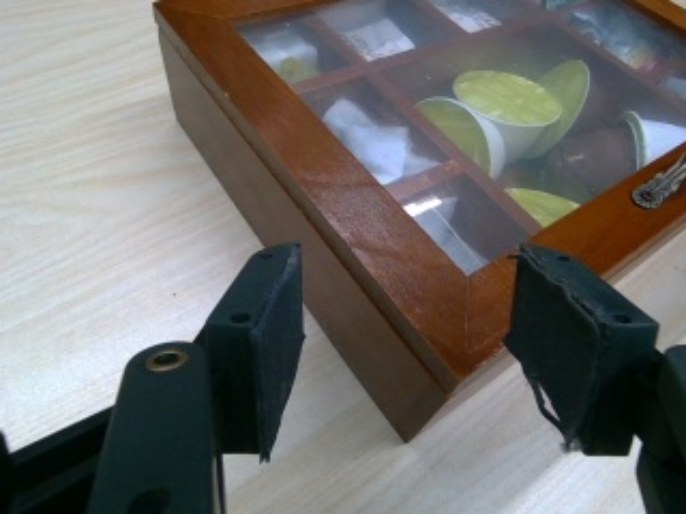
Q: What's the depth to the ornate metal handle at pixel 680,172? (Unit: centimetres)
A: Roughly 16cm from the viewpoint.
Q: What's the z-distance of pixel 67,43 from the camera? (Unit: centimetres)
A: 27cm or so.
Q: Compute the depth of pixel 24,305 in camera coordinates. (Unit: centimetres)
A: It's 18cm away.
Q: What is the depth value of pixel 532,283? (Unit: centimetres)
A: Maybe 9cm.
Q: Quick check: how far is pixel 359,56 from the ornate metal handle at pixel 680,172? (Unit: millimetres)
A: About 137mm.
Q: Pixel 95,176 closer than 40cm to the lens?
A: Yes.
